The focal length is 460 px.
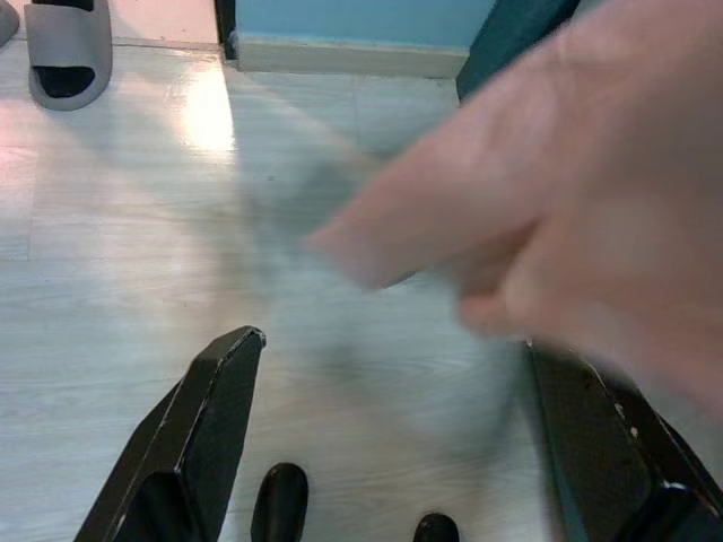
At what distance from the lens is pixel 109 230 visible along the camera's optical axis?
0.68 m

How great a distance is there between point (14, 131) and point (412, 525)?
85.3 cm

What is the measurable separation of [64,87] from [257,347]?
0.83m

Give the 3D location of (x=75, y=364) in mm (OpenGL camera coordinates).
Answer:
(-394, -128, -620)

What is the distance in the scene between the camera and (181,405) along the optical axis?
3.04 inches

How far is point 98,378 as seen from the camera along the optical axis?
2.038 feet

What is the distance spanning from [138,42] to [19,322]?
1.655ft

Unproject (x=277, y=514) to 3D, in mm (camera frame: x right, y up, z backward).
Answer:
(-115, -319, -597)

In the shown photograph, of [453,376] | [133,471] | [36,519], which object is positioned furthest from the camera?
[453,376]

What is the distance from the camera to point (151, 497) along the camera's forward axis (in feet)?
0.22

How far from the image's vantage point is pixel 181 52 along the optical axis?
0.81 m

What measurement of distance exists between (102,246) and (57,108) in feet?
0.84

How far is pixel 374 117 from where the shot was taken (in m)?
0.86

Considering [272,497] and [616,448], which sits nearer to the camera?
[616,448]

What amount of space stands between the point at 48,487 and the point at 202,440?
0.67 meters

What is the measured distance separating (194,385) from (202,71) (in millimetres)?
855

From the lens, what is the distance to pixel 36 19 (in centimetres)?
72.2

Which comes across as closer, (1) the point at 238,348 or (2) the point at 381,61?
(1) the point at 238,348

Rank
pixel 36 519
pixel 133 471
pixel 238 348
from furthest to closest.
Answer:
pixel 36 519, pixel 238 348, pixel 133 471

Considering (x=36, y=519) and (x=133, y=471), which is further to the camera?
(x=36, y=519)

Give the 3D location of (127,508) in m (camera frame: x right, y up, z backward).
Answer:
(-0.033, -0.033, -0.063)

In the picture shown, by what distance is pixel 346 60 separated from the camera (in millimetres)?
836

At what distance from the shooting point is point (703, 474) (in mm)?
66
